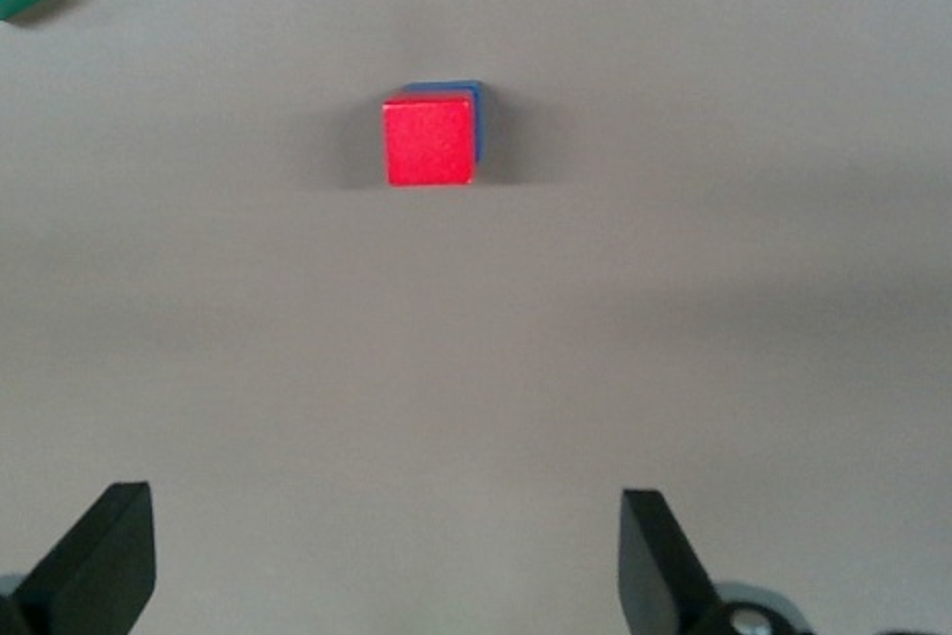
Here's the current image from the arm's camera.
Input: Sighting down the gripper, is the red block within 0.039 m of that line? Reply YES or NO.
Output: NO.
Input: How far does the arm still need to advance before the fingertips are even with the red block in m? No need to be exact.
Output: Approx. 0.29 m.
